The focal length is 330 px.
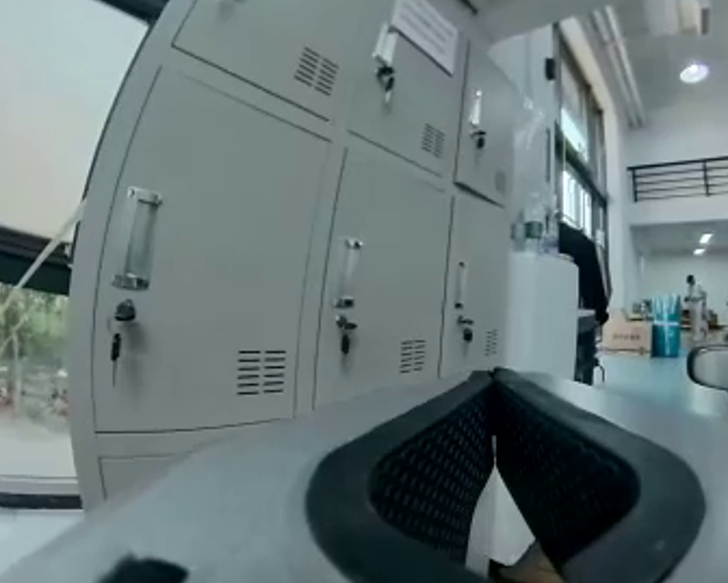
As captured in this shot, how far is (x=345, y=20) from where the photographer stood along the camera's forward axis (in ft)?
1.549

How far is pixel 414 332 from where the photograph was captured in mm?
655

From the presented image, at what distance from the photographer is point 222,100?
0.395m

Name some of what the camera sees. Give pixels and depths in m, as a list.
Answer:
- lockers (297, 241): 0.493 m

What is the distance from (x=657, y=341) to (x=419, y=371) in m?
4.237

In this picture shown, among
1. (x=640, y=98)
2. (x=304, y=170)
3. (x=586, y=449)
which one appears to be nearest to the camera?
(x=586, y=449)

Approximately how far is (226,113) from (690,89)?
23.383 ft

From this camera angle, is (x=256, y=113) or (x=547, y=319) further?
(x=547, y=319)

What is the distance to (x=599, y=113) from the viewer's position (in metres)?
4.163

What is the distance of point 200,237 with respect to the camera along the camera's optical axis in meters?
0.413

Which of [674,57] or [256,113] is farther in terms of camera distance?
[674,57]

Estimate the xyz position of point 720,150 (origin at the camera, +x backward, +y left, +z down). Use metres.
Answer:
(-2.912, -5.723, -2.054)

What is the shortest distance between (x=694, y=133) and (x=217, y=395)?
6850mm

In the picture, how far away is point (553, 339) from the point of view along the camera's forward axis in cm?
97.0

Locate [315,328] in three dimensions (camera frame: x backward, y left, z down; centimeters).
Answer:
(-52.4, 7.4, 5.6)

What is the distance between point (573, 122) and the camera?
329.4 cm

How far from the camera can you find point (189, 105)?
0.374 meters

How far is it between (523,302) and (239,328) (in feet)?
2.443
